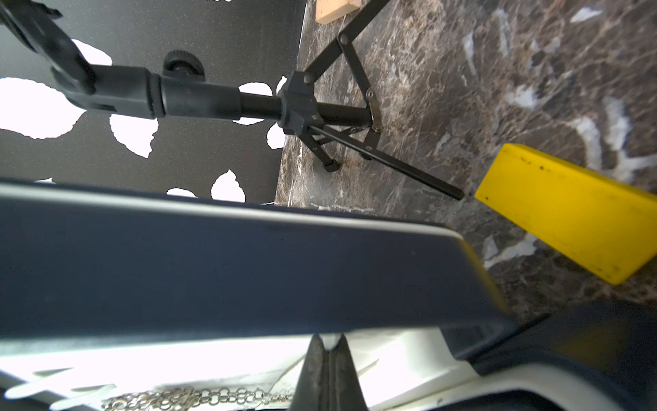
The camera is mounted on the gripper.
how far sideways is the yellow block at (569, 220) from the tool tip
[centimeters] 10 to the right
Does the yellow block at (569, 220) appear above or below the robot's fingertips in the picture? above
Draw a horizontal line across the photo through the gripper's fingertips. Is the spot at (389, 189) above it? yes
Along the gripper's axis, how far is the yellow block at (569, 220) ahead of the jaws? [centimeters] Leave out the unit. 2
